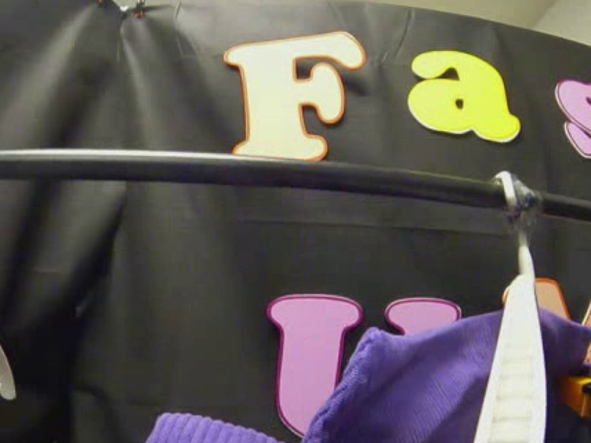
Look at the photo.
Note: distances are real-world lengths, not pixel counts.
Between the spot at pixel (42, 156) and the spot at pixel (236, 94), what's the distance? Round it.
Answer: Looks like 67 cm.
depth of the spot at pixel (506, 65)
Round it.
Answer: That's 83 cm.
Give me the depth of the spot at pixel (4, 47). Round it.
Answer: I'd estimate 50 cm.
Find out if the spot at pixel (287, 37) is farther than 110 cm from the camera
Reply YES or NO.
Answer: NO
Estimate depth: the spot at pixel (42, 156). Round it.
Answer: 18 cm, roughly.
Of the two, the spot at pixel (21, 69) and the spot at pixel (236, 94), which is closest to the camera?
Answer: The closer one is the spot at pixel (21, 69).
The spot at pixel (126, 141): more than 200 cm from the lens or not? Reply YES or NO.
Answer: NO
